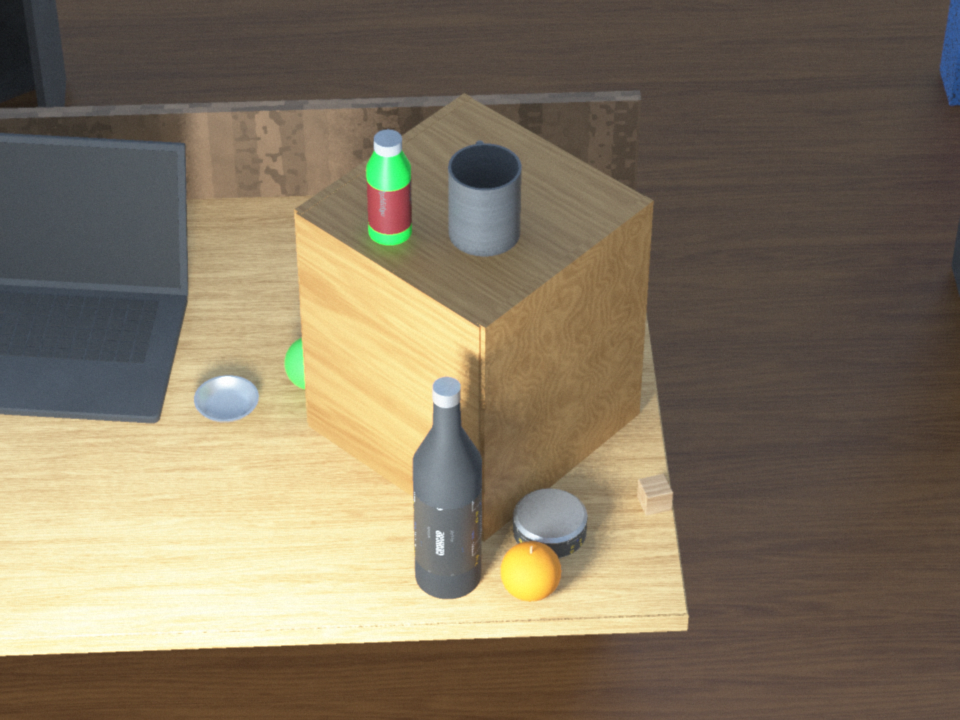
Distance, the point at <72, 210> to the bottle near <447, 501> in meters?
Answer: 0.72 m
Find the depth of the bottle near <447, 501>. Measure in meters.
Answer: 2.83 m
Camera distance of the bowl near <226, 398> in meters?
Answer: 3.17 m
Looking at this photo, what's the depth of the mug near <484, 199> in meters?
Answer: 2.80 m
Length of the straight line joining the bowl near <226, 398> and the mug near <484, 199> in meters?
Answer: 0.53 m
